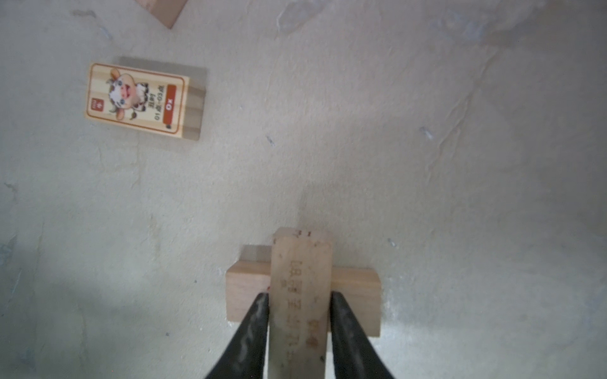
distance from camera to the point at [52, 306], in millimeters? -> 144 millimeters
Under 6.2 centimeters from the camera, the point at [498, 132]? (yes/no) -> no
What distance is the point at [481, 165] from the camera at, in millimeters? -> 101 millimeters
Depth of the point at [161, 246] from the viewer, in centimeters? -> 13 centimeters
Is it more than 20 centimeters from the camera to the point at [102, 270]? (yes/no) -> no
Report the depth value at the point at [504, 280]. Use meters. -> 0.10 meters
